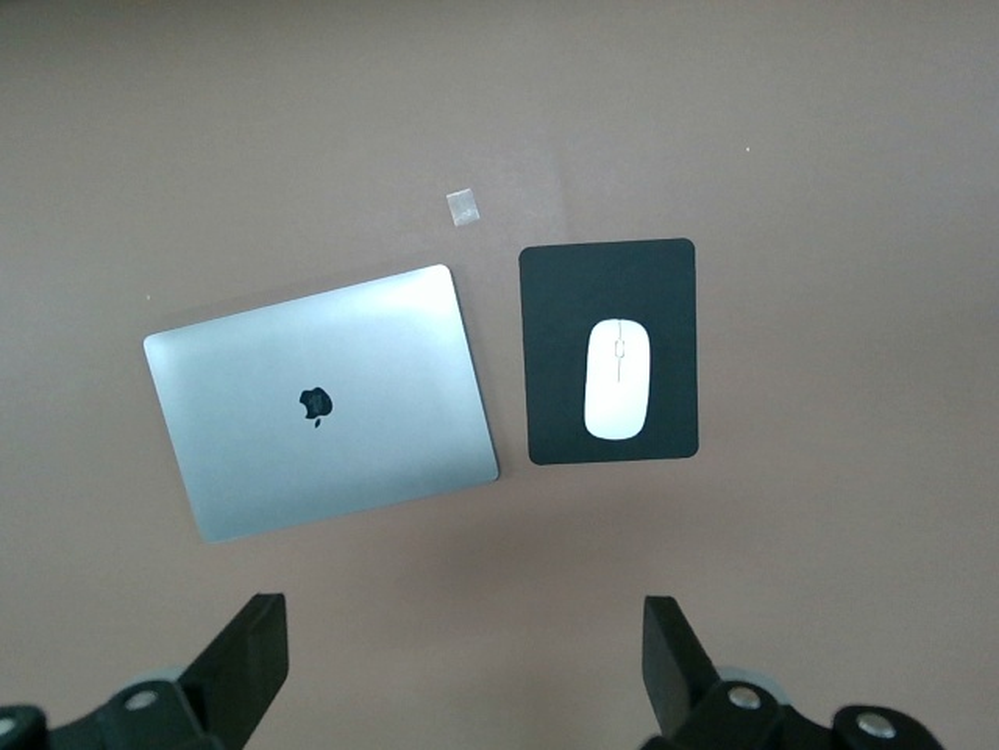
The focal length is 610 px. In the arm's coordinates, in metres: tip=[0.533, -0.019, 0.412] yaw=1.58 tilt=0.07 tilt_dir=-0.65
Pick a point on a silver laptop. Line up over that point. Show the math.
Silver laptop: at (328, 405)
Spot straight below the gripper: (511, 385)
Gap right in the picture ~ -0.173 m
Gap up in the picture ~ -0.014 m
Picture right, in the arm's axes = (cos(yaw), sin(yaw)) = (cos(1.58), sin(1.58)) = (-0.009, 1.000)
Picture up, in the arm's axes = (-sin(yaw), cos(yaw)) = (-1.000, -0.009)
Move = gap right * picture right + gap up * picture up = -0.173 * (-0.009, 1.000) + (-0.014) * (-1.000, -0.009) = (0.016, -0.173) m
Target = tip + move = (0.533, -0.019) + (0.016, -0.173) = (0.549, -0.192) m
Distance to move = sqrt(0.016**2 + (-0.173)**2) = 0.174 m
Lined up to begin with (within 0.02 m)? 0.174 >= 0.02, so no
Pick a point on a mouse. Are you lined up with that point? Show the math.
Mouse: at (618, 360)
Spot straight below the gripper: (511, 385)
Gap right in the picture ~ 0.101 m
Gap up in the picture ~ 0.023 m
Picture right, in the arm's axes = (cos(yaw), sin(yaw)) = (cos(1.58), sin(1.58)) = (-0.009, 1.000)
Picture up, in the arm's axes = (-sin(yaw), cos(yaw)) = (-1.000, -0.009)
Move = gap right * picture right + gap up * picture up = 0.101 * (-0.009, 1.000) + 0.023 * (-1.000, -0.009) = (-0.024, 0.101) m
Target = tip + move = (0.533, -0.019) + (-0.024, 0.101) = (0.509, 0.082) m
Distance to move = sqrt((-0.024)**2 + 0.101**2) = 0.104 m
Lined up (within 0.02 m)? 0.104 >= 0.02, so no
